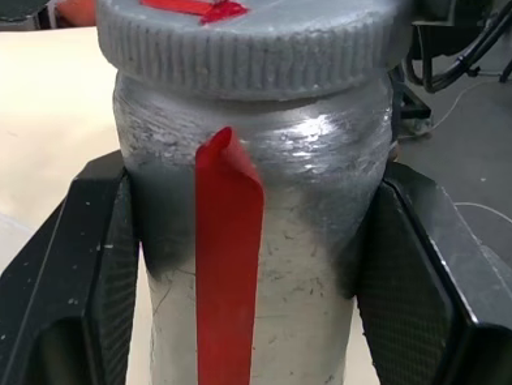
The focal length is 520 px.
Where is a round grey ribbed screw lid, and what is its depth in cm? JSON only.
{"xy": [326, 25], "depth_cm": 6.1}
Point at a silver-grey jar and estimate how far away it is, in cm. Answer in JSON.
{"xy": [288, 72], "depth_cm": 6.2}
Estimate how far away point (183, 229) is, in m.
0.076
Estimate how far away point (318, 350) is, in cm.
8.6
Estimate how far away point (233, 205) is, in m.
0.069
